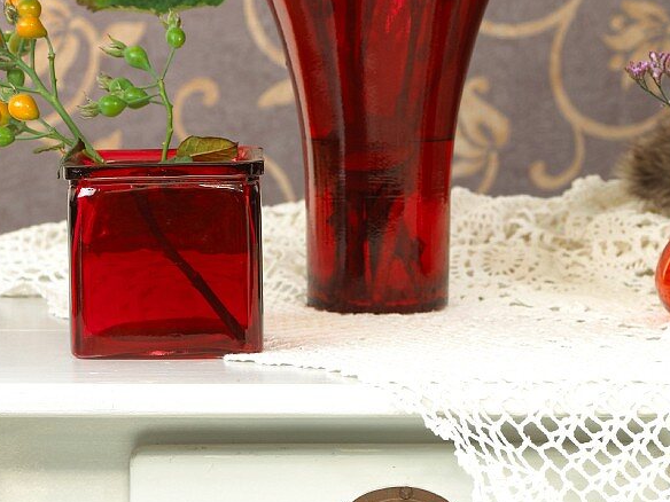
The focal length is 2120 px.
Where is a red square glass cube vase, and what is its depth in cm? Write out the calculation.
Position in the image: (165, 255)
Edge pixels: (158, 151), (173, 355)
Apparent size = √((173 - 158)² + (355 - 151)²) = 205 px
Physical size ≈ 10.4 cm
Distance from the camera = focal length × physical size / apparent size = 2120 × 10.4 / 205 = 107.6 cm
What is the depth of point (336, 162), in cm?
116.4
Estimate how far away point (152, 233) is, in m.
1.07
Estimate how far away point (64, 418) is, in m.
1.05
